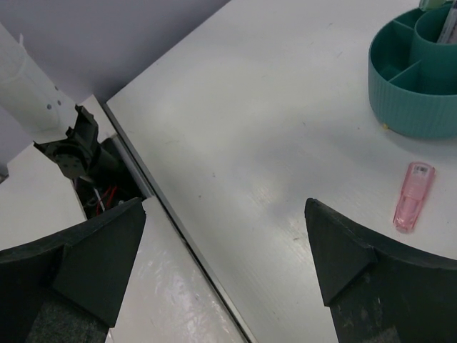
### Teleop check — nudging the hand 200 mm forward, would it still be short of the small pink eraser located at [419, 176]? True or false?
False.

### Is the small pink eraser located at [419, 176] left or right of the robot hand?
Right.

